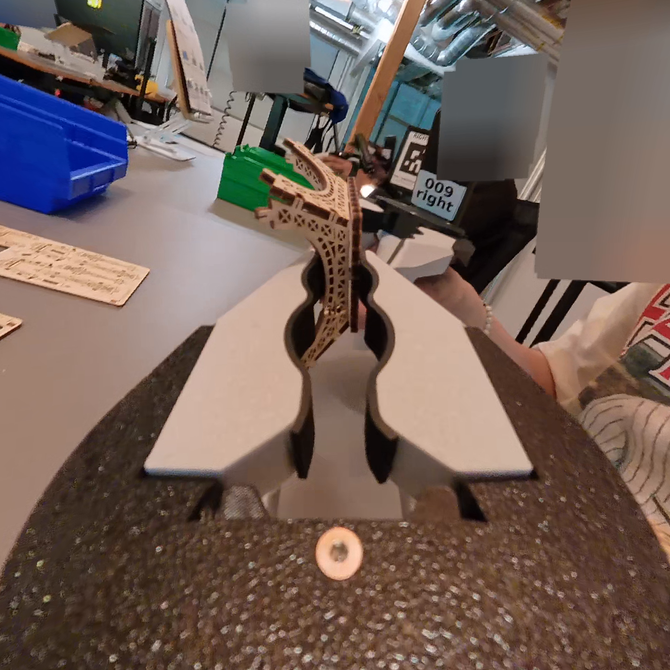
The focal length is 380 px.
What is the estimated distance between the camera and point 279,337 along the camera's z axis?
94 mm

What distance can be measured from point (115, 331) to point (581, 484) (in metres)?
0.323

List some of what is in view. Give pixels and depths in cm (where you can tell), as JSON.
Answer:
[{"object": "green box", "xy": [252, 175]}, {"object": "blue bin", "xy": [4, 136], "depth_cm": 37.5}, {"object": "grey table", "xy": [136, 355], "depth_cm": 29.0}, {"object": "wooden lattice model assembly", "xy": [320, 219], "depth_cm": 11.5}]

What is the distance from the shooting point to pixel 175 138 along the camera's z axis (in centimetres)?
146.0

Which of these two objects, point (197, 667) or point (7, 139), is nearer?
point (197, 667)

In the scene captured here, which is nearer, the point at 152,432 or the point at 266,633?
the point at 266,633

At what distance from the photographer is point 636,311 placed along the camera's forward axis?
1.082 feet

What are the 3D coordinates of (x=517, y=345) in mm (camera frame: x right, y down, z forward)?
(190, 7, 392)

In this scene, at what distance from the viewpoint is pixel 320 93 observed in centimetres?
247.9

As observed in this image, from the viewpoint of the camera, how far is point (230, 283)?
0.468m

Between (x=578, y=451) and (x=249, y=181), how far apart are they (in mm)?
896

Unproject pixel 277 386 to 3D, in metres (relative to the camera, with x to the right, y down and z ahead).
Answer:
(-0.012, 0.010, 0.081)

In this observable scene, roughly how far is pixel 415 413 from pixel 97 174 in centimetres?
56.0

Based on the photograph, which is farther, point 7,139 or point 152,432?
point 7,139

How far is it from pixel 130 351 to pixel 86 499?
257mm

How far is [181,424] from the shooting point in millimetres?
74

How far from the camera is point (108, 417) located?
0.256 ft

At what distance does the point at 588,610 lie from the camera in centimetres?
4.8
